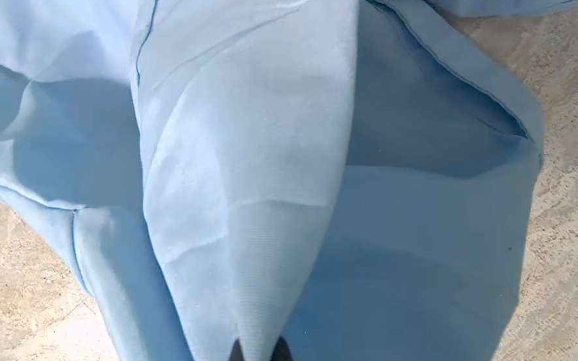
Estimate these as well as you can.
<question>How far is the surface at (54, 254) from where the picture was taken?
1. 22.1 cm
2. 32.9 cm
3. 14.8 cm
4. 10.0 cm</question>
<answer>2</answer>
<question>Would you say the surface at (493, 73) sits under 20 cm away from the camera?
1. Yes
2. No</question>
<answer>2</answer>
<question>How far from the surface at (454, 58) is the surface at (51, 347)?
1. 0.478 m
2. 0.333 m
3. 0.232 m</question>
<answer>2</answer>
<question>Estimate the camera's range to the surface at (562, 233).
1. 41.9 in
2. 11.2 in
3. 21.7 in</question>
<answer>2</answer>
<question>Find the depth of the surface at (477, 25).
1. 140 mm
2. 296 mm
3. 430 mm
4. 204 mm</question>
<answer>2</answer>
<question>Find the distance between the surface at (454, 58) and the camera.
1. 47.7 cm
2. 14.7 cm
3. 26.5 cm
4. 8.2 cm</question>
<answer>3</answer>
